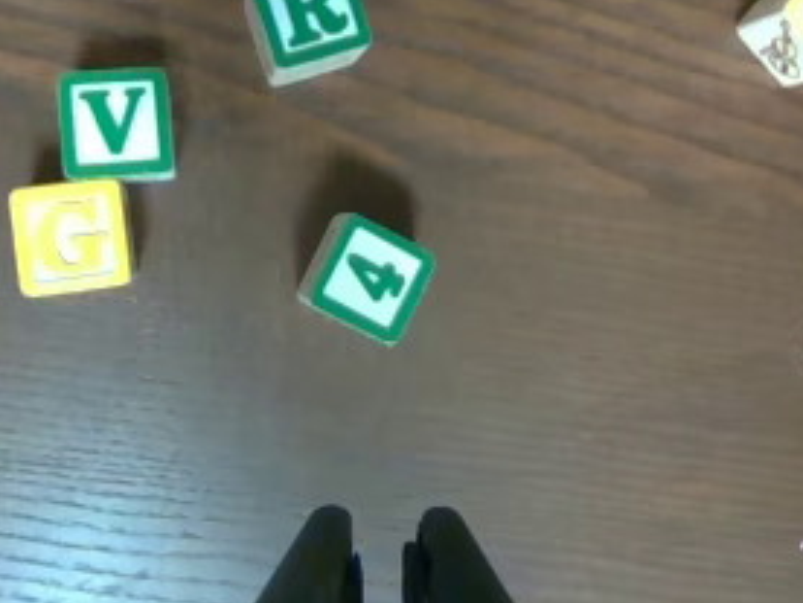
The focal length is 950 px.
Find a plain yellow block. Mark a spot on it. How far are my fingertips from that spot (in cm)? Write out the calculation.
Where the fingertips would meet: pixel (366, 560), depth ≈ 9.5 cm
Plain yellow block: pixel (68, 214), depth ≈ 26.4 cm
Forward = object depth - fingertip depth = 26.4 - 9.5 = 16.9 cm
Right of the fingertips ≈ -8.5 cm
Down from the fingertips ≈ -3.7 cm
Distance = sqrt(forward^2 + right^2 + down^2) = sqrt(16.9^2 + (-8.5)^2 + (-3.7)^2) = 19.3 cm
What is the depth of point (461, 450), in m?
0.315
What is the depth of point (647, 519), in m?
0.327
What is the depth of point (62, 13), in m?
0.294
